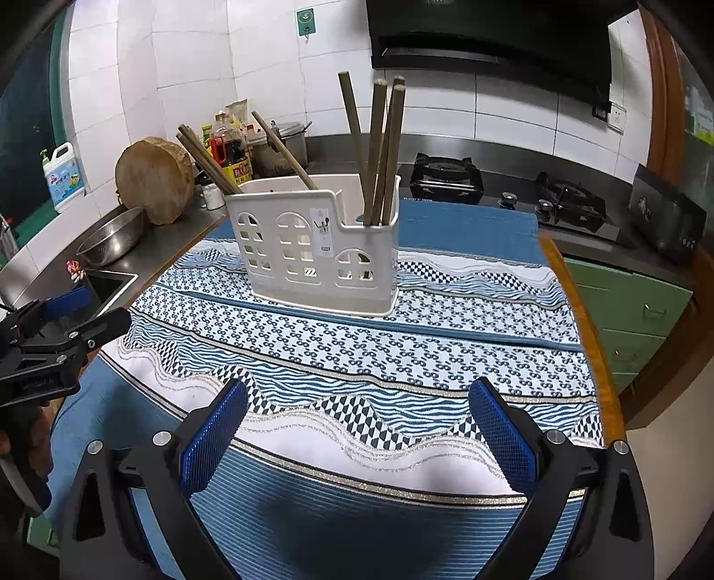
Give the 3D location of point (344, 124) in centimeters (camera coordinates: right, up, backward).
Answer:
(-4.6, 69.8, -90.6)

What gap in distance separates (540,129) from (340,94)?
768 mm

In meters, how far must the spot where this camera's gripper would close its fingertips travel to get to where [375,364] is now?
0.137

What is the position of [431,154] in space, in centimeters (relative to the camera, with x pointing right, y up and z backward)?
(27.8, 55.1, -88.3)

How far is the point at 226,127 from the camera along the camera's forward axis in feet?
2.167

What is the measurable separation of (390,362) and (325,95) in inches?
41.20

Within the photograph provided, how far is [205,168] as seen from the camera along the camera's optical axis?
0.237 m

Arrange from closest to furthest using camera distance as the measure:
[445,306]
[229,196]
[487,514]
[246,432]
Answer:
1. [487,514]
2. [246,432]
3. [229,196]
4. [445,306]

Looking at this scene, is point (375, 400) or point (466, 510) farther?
point (375, 400)

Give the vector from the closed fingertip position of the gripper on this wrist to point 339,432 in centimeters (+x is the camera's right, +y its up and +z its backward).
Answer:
(-1.5, -7.3, -8.8)

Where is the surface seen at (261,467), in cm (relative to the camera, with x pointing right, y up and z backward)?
(-8.0, -13.9, -19.3)

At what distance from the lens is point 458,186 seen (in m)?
0.672

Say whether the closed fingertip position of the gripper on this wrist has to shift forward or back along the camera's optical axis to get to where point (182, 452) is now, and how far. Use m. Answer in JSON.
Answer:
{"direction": "back", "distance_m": 0.069}

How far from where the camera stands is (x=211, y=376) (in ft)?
0.873

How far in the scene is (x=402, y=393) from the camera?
9.42 inches

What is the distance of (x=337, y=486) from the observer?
0.594ft

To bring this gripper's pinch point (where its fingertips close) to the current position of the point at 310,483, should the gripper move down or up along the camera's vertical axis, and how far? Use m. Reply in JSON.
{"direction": "down", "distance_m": 0.107}

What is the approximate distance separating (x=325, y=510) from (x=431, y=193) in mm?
719

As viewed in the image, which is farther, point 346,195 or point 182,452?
point 346,195

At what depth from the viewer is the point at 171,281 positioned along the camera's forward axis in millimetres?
409

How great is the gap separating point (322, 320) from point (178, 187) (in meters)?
0.658

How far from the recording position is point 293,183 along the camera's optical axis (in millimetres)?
296

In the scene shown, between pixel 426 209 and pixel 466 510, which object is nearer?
pixel 466 510

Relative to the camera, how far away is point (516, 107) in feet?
2.201

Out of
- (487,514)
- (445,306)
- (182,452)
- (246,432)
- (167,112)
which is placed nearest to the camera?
(182,452)

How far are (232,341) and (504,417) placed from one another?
0.299m

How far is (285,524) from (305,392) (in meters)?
0.127
